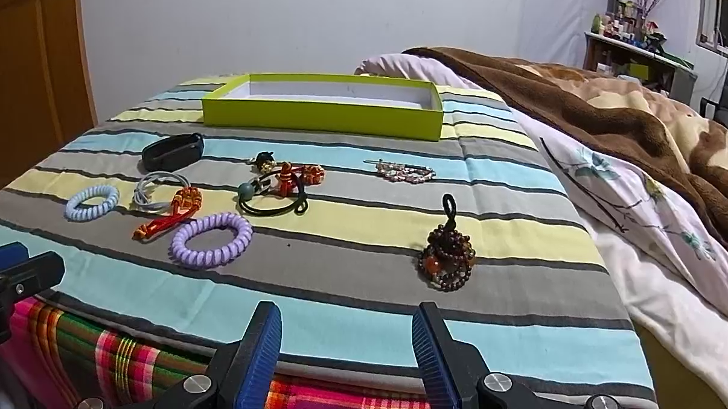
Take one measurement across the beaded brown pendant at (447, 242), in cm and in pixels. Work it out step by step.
True span ~ 3.0 cm
Endpoints: (428, 235), (475, 254)
Span in pixels = sqrt((475 - 428)**2 + (254 - 235)**2) = 51 px
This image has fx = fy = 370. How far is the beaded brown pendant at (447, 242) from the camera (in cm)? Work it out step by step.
Distance = focal length * true span / span in pixels = 370 * 3.0 / 51 = 21.8 cm
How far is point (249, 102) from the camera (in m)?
0.393
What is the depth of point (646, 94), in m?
0.674
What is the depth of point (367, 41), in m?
1.491
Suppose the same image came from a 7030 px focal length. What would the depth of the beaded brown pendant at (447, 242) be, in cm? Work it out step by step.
Distance = focal length * true span / span in pixels = 7030 * 3.0 / 51 = 413.5 cm
